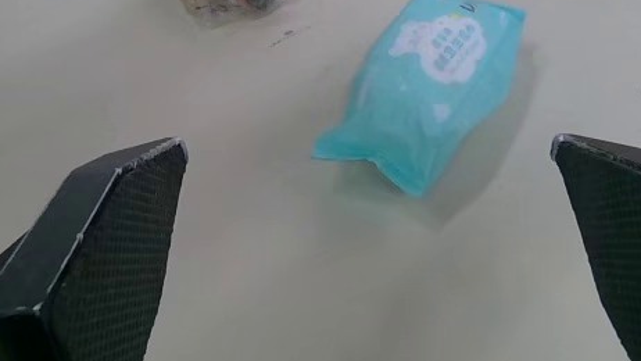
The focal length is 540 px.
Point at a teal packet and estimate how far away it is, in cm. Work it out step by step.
Location: (436, 74)
Opposite edges: (368, 54), (480, 120)
Size in the image = √((480 − 368)² + (120 − 54)²) = 130 px
Real size ≈ 4.5 cm
Distance = focal length × real size / size in the image = 540 × 4.5 / 130 = 18.7 cm
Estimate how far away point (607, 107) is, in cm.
19.4
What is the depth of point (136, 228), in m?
0.078
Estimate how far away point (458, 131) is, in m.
0.168
